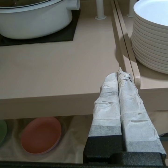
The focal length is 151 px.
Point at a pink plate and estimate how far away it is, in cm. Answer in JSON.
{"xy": [41, 135], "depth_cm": 71.7}
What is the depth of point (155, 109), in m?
0.41
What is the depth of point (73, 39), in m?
0.54
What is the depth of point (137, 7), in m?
0.38
